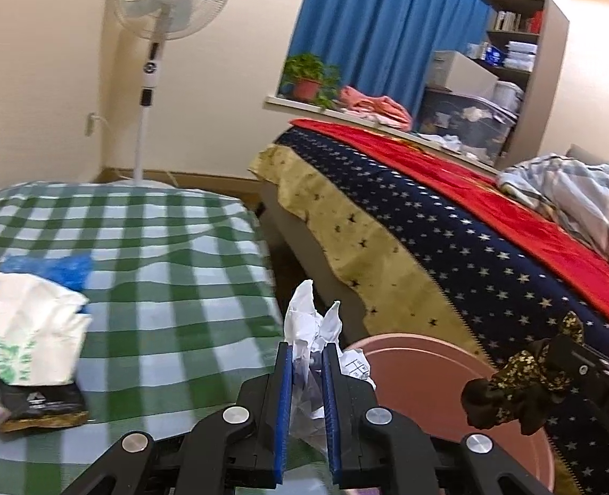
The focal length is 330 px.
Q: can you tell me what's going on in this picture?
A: a gripper is holding something white and crumpled by a pink bin, with a green and white checked surface on the left and a bed with a starry dark blue cover on the right.
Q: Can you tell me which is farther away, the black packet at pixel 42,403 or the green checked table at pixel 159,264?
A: The green checked table
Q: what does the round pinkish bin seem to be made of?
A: plastic, by the look of it
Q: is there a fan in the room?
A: yes, there is
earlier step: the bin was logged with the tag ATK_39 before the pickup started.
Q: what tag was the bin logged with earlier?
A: the bin was logged with the tag ATK_39.
